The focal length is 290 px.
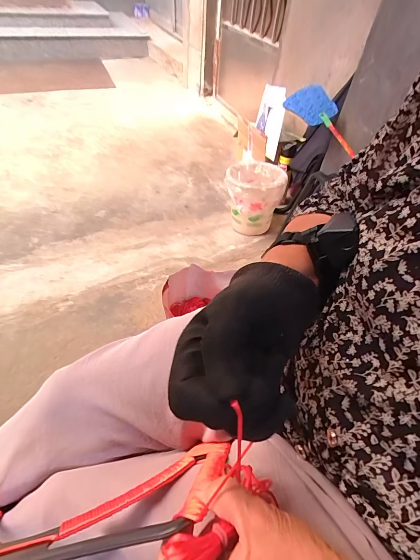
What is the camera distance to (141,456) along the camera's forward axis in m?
0.339

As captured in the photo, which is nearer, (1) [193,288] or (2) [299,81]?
(1) [193,288]

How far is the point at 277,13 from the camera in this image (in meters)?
1.162

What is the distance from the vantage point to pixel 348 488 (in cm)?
21.7

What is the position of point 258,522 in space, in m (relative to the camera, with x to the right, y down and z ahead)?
(0.031, 0.155, 0.188)

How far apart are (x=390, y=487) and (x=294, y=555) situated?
7.5 cm

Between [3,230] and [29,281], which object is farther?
[3,230]

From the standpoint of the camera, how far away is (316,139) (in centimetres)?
92.3

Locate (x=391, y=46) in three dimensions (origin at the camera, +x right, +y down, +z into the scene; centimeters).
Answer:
(39.7, -51.1, 64.3)

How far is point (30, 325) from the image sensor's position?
886 mm

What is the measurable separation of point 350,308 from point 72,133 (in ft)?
6.111

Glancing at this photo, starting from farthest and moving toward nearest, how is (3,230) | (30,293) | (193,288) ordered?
1. (3,230)
2. (30,293)
3. (193,288)

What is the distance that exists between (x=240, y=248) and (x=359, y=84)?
0.586m

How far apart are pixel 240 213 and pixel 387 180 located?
87.2 centimetres

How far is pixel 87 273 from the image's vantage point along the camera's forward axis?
3.422ft

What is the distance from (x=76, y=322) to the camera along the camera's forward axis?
901mm

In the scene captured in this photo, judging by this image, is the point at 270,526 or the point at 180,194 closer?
the point at 270,526

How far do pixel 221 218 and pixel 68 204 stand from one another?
2.261ft

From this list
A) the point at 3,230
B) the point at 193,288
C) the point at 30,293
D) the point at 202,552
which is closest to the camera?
the point at 202,552

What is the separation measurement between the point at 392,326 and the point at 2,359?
951 mm

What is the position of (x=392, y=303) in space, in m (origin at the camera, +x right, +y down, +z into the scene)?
(0.120, 0.016, 0.193)

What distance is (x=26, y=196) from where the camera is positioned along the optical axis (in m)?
1.350

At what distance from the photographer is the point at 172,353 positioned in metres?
0.338
